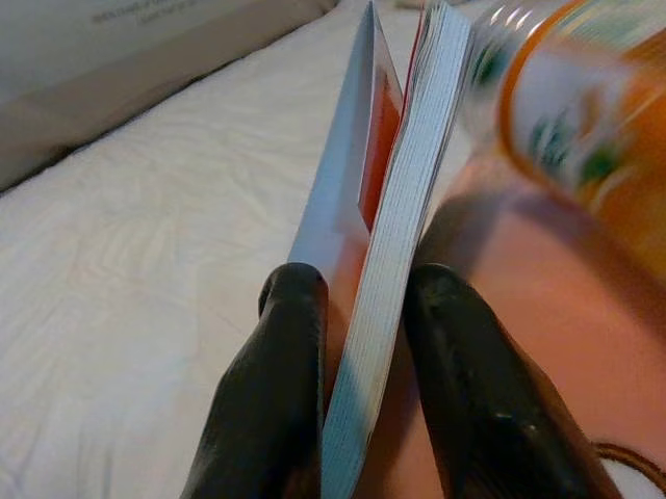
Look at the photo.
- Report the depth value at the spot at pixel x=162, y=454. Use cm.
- 23.8 centimeters
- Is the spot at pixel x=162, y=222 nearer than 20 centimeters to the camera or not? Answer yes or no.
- no
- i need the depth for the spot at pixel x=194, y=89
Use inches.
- 31.4 inches
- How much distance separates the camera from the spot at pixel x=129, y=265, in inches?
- 15.0 inches
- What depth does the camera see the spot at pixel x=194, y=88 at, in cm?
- 80.3 centimeters
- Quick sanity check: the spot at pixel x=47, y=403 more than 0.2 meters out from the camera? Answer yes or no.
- yes
